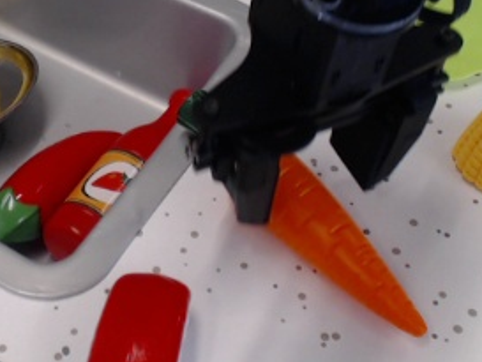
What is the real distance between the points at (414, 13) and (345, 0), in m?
0.021
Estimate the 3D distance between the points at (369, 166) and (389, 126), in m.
0.027
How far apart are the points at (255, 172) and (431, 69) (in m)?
0.079
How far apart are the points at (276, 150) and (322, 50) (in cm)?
4.5
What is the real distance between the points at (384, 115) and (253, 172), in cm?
5.7
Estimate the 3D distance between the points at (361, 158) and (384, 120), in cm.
2.9
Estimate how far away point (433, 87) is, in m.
0.390
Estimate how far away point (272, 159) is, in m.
0.361
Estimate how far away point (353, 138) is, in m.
0.412
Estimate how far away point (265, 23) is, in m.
0.369
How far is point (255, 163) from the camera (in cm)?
35.8
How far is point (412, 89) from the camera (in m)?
0.380
